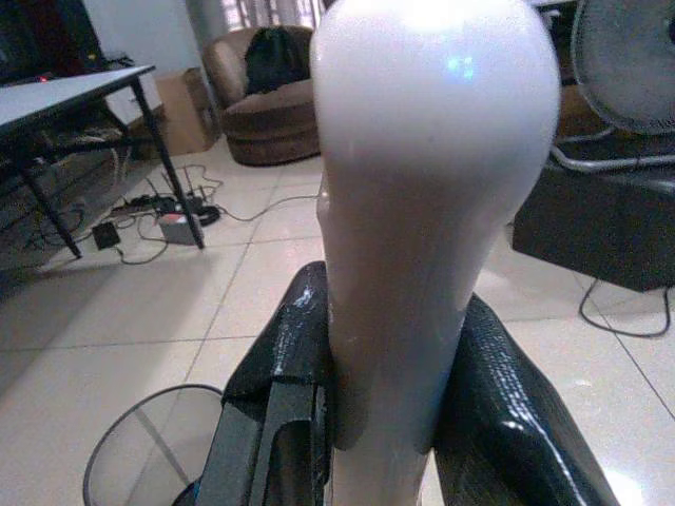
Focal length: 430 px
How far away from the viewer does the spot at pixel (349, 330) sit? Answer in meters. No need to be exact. About 0.06 meters
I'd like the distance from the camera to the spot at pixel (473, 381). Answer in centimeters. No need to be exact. About 7 centimeters
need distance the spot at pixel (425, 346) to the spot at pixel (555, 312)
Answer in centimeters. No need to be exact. About 115 centimeters
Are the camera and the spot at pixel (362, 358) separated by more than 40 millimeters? Yes
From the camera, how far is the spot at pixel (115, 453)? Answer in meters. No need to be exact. About 0.67 meters
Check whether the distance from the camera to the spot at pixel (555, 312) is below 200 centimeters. Yes
